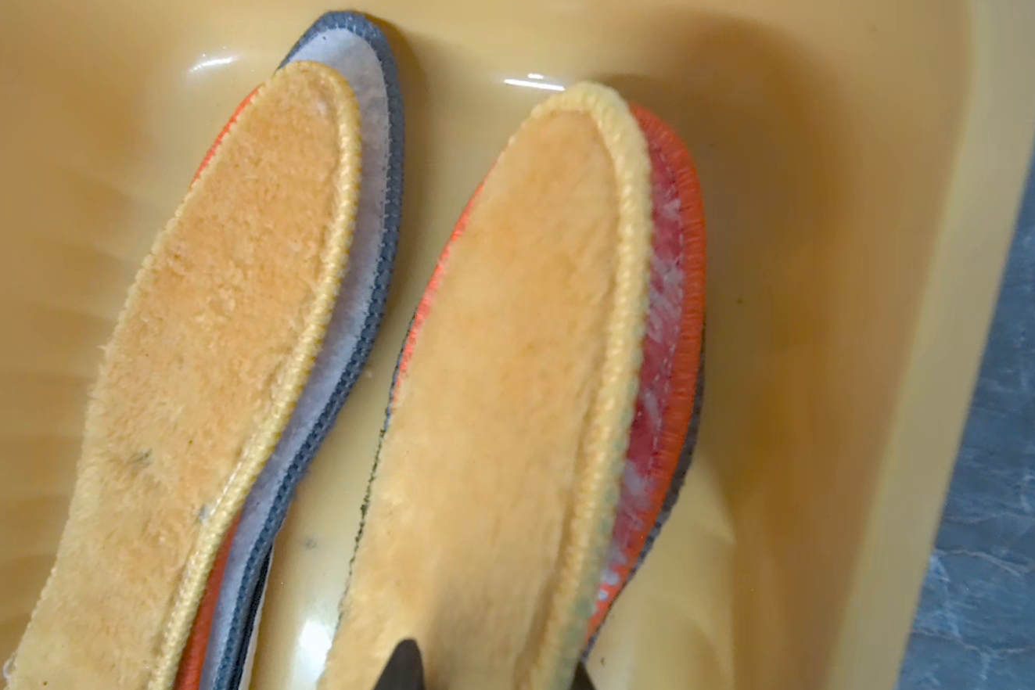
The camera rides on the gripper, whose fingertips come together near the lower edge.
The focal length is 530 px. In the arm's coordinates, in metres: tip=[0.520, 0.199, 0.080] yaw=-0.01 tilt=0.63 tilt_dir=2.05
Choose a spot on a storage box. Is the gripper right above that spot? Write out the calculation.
Storage box: at (522, 11)
Going straight down, the gripper lands at: (475, 677)
Gap right in the picture: about 0.002 m
Gap up in the picture: about 0.140 m
Picture right, in the arm's axes = (cos(yaw), sin(yaw)) = (cos(-0.01), sin(-0.01)) = (1.000, -0.010)
Picture up, in the arm's axes = (-sin(yaw), cos(yaw)) = (0.010, 1.000)
Move = gap right * picture right + gap up * picture up = 0.002 * (1.000, -0.010) + 0.140 * (0.010, 1.000) = (0.003, 0.140) m
New position = tip + move = (0.520, 0.199) + (0.003, 0.140) = (0.523, 0.339) m
Length of the move = sqrt(0.003^2 + 0.140^2) = 0.140 m
Lined up (within 0.02 m)? 0.140 >= 0.02, so no
